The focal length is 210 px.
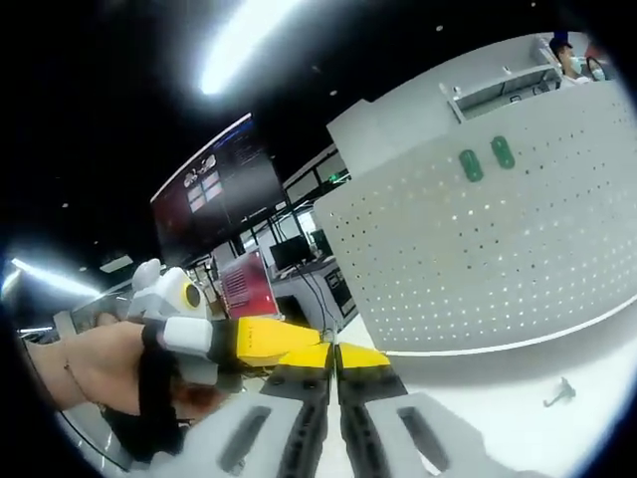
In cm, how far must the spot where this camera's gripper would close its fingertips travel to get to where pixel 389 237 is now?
23.3

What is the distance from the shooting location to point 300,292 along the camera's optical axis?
8.321ft

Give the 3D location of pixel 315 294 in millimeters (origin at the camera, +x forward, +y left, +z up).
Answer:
(2416, 186, -583)

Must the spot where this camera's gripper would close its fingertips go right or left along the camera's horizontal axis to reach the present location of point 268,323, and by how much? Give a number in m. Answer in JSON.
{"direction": "left", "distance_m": 0.048}

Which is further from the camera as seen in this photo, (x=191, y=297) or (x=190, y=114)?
(x=190, y=114)

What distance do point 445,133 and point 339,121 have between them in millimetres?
2998

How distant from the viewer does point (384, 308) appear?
386 mm

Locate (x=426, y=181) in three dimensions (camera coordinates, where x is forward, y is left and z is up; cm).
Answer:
(26.8, -13.6, 8.9)

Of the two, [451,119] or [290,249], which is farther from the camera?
[290,249]

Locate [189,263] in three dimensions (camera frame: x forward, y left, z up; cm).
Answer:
(66.3, 53.3, -7.1)

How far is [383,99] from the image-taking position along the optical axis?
2.31m

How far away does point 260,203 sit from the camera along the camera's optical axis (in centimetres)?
57.5

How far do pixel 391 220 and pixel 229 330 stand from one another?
282 mm

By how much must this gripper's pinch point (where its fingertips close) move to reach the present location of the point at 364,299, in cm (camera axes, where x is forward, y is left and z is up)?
(28.3, -5.7, -5.5)

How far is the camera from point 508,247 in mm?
216

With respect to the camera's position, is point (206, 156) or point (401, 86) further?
point (401, 86)

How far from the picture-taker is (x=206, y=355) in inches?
3.73

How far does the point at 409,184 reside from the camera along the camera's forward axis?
0.939ft

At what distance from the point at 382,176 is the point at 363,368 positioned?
288mm

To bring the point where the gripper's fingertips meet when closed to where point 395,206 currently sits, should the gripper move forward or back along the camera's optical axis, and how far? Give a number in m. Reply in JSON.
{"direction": "forward", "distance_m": 0.184}

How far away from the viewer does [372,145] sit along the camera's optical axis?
2.57 meters

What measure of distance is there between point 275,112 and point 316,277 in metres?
2.15

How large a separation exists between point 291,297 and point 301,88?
257.2 cm

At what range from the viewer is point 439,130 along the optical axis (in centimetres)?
206.7

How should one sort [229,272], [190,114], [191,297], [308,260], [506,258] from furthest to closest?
[308,260] > [190,114] > [229,272] > [506,258] > [191,297]

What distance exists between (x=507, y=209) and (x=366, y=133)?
279.4cm

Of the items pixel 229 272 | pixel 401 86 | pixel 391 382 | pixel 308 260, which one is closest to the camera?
pixel 391 382
